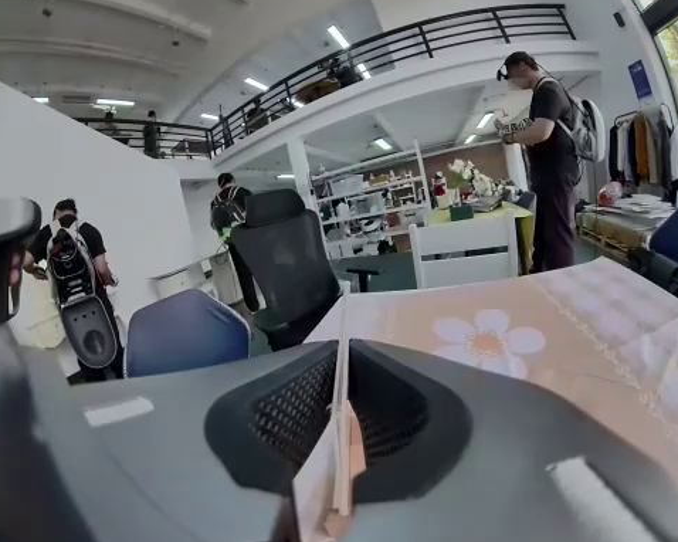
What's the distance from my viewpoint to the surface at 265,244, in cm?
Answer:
Its depth is about 107.3 cm.
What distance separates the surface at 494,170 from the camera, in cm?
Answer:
About 567.9 cm from the camera.
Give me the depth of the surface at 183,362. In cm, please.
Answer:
The camera is 63.3 cm from the surface at 183,362.
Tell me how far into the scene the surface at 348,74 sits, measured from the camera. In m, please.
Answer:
I'd say 2.802 m.
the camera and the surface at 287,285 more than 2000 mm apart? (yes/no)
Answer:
No.
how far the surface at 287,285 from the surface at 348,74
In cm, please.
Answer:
Roughly 393.7 cm.
